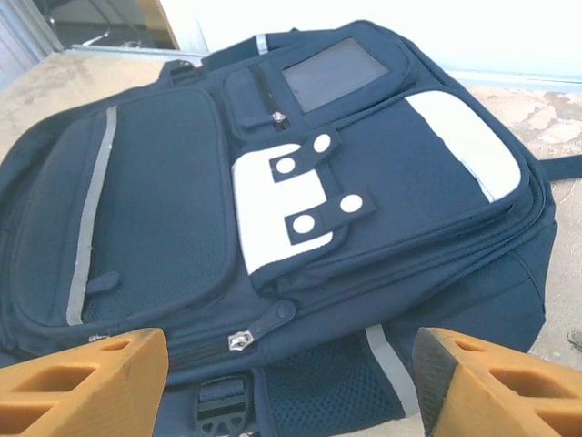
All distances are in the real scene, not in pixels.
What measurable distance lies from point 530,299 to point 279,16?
49.1cm

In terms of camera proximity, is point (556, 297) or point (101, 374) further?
point (556, 297)

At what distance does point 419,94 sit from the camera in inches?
10.93

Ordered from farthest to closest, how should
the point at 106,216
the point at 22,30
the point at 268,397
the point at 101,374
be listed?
the point at 22,30 > the point at 106,216 > the point at 268,397 > the point at 101,374

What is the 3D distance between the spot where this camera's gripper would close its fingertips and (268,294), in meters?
0.117

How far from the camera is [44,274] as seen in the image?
24.2cm

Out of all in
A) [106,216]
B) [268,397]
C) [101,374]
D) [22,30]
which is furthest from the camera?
[22,30]

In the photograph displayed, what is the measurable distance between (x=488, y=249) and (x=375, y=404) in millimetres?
107

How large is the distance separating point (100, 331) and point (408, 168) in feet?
0.728

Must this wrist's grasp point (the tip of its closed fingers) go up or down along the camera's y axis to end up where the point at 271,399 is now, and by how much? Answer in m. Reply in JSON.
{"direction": "down", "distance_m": 0.062}

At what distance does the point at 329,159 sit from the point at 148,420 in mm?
212

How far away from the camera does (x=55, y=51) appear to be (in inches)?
25.76

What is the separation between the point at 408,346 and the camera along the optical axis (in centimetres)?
18.5

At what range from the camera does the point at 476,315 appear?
0.616ft

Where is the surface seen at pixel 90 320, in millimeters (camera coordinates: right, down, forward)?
(-121, 64, 217)

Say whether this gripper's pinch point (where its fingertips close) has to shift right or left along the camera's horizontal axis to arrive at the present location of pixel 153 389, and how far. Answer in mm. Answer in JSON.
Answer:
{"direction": "left", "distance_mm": 34}

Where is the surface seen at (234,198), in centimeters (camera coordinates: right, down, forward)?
(-4.0, -1.3, 26.0)

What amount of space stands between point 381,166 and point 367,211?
44mm

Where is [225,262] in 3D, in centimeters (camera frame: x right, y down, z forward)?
(-4.0, 2.9, 22.3)

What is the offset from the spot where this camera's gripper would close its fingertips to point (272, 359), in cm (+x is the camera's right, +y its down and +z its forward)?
(-1.0, 4.7, 10.9)

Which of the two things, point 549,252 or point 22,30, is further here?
point 22,30

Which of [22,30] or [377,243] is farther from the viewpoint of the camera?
[22,30]

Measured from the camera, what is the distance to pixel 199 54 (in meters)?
0.649

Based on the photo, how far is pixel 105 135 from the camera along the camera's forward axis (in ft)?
1.085

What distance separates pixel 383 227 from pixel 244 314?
0.326 feet

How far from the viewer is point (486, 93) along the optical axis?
0.377m

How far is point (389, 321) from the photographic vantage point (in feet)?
0.647
